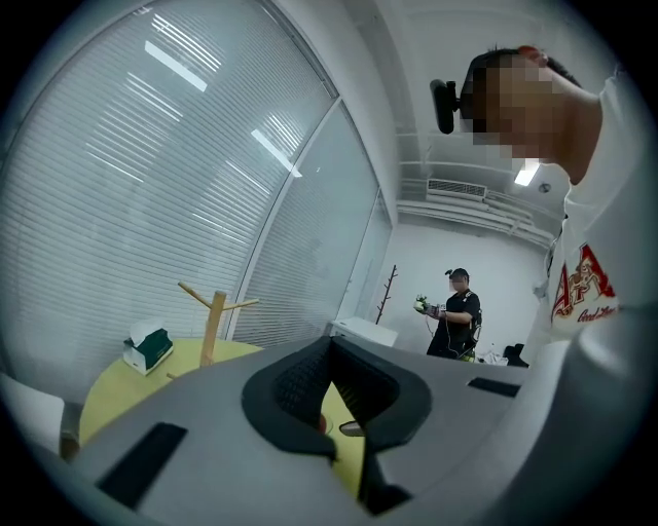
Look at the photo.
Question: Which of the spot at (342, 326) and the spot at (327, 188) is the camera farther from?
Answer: The spot at (342, 326).

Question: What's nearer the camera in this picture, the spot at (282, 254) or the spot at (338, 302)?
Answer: The spot at (282, 254).

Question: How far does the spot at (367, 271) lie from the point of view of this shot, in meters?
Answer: 1.96 m.

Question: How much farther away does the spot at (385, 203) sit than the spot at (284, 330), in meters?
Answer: 0.99 m.

